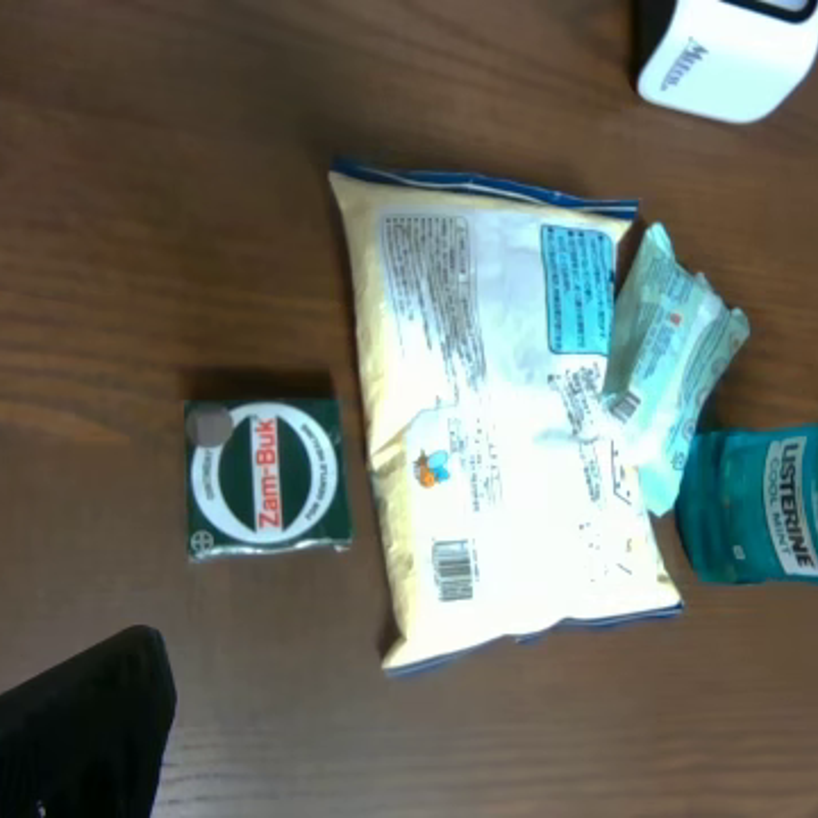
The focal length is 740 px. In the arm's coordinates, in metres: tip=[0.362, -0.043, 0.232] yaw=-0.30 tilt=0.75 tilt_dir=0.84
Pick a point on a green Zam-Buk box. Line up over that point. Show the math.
Green Zam-Buk box: pixel (266, 444)
Where the gripper would land: (311, 595)
Gap right in the picture ≈ -0.024 m
Gap up in the picture ≈ 0.060 m
Picture right, in the arm's axes = (cos(yaw), sin(yaw)) = (cos(-0.30), sin(-0.30)) = (0.955, -0.296)
Picture up, in the arm's axes = (-sin(yaw), cos(yaw)) = (0.296, 0.955)
Move = gap right × picture right + gap up × picture up = -0.024 × (0.955, -0.296) + 0.060 × (0.296, 0.955) = (-0.005, 0.064) m
Goal = tip + move = (0.362, -0.043) + (-0.005, 0.064) = (0.357, 0.021) m
Distance to move = √((-0.005)² + 0.064²) = 0.064 m
Lined up before moving (within 0.02 m)? 0.064 ≥ 0.02, so no
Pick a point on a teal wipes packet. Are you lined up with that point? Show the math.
Teal wipes packet: pixel (680, 332)
Where the gripper would land: (311, 595)
Gap right in the picture ≈ 0.162 m
Gap up in the picture ≈ 0.125 m
Picture right, in the arm's axes = (cos(yaw), sin(yaw)) = (cos(-0.30), sin(-0.30)) = (0.955, -0.296)
Picture up, in the arm's axes = (-sin(yaw), cos(yaw)) = (0.296, 0.955)
Move = gap right × picture right + gap up × picture up = 0.162 × (0.955, -0.296) + 0.125 × (0.296, 0.955) = (0.192, 0.071) m
Goal = tip + move = (0.362, -0.043) + (0.192, 0.071) = (0.554, 0.028) m
Distance to move = √(0.192² + 0.071²) = 0.205 m
Lined up (within 0.02 m)? 0.205 ≥ 0.02, so no
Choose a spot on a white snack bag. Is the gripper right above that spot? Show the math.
White snack bag: pixel (507, 498)
Where the gripper would land: (311, 595)
Gap right in the picture ≈ 0.072 m
Gap up in the picture ≈ 0.040 m
Picture right, in the arm's axes = (cos(yaw), sin(yaw)) = (cos(-0.30), sin(-0.30)) = (0.955, -0.296)
Picture up, in the arm's axes = (-sin(yaw), cos(yaw)) = (0.296, 0.955)
Move = gap right × picture right + gap up × picture up = 0.072 × (0.955, -0.296) + 0.040 × (0.296, 0.955) = (0.081, 0.017) m
Goal = tip + move = (0.362, -0.043) + (0.081, 0.017) = (0.443, -0.026) m
Distance to move = √(0.081² + 0.017²) = 0.083 m
Lined up (within 0.02 m)? 0.083 ≥ 0.02, so no
